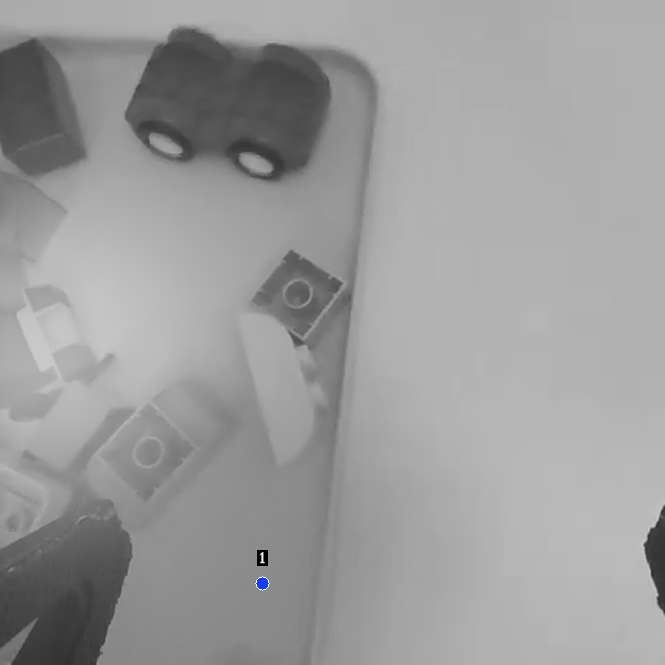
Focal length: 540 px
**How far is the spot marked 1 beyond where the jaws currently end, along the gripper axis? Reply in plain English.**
Counting only the direction the gripper points, the spot marked 1 is ahead of the jaw tips by 3.5 inches.

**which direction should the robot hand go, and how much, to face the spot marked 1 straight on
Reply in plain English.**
In the plane normal to the approach direction, the tool must move to align with the spot marked 1 by 2.0 inches to the left and 4.8 inches down.

